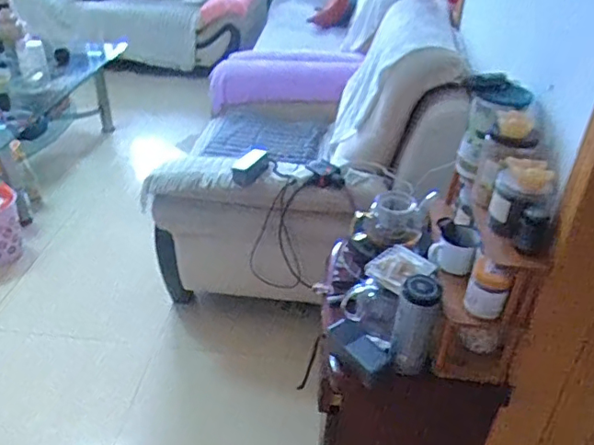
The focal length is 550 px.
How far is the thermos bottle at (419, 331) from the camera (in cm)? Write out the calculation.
Opposite edges: (424, 275), (403, 375)
True size ≈ 18.2 cm
Apparent size = √((424 - 403)² + (375 - 275)²) = 102 px
Depth = focal length · true size / apparent size = 550 · 18.2 / 102 = 98.1 cm
